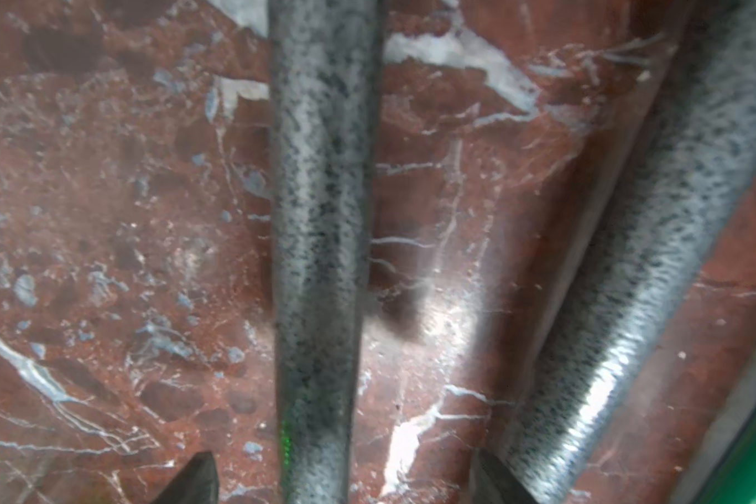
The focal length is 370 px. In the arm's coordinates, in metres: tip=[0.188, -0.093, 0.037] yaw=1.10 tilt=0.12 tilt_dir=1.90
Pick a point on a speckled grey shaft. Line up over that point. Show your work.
Speckled grey shaft: at (650, 266)
Where the gripper would land: (342, 452)
Offset right in the picture: about 0.073 m
Offset up in the picture: about 0.048 m
Picture right, in the arm's axes = (cos(yaw), sin(yaw)) = (cos(1.10), sin(1.10)) = (0.454, 0.891)
Picture up, in the arm's axes = (-sin(yaw), cos(yaw)) = (-0.891, 0.454)
Move = offset right * picture right + offset up * picture up = 0.073 * (0.454, 0.891) + 0.048 * (-0.891, 0.454) = (-0.010, 0.087) m
New position = tip + move = (0.188, -0.093) + (-0.010, 0.087) = (0.178, -0.006) m
Length of the move = sqrt((-0.010)^2 + 0.087^2) = 0.088 m
Already lined up (within 0.02 m)? 0.088 >= 0.02, so no
